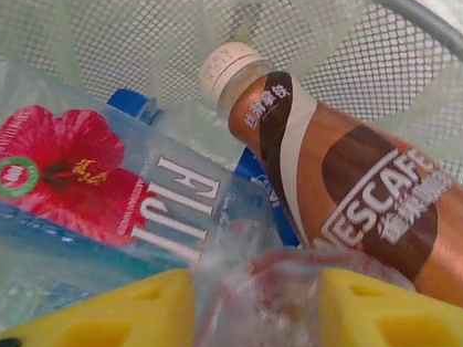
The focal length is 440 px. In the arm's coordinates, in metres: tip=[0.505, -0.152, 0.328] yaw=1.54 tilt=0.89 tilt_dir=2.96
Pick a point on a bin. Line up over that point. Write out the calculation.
Bin: pixel (115, 9)
Spot straight below the gripper: (242, 297)
Gap right in the image ≈ -0.044 m
Gap up in the image ≈ 0.100 m
Image right, in the arm's axes = (cos(yaw), sin(yaw)) = (cos(1.54), sin(1.54)) = (0.031, 1.000)
Image up, in the arm's axes = (-sin(yaw), cos(yaw)) = (-1.000, 0.031)
Move = gap right × image right + gap up × image up = -0.044 × (0.031, 1.000) + 0.100 × (-1.000, 0.031) = (-0.101, -0.041) m
Target = tip + move = (0.505, -0.152) + (-0.101, -0.041) = (0.404, -0.193) m
Distance to move = √((-0.101)² + (-0.041)²) = 0.109 m
Lined up to begin with (within 0.02 m)? 0.109 ≥ 0.02, so no
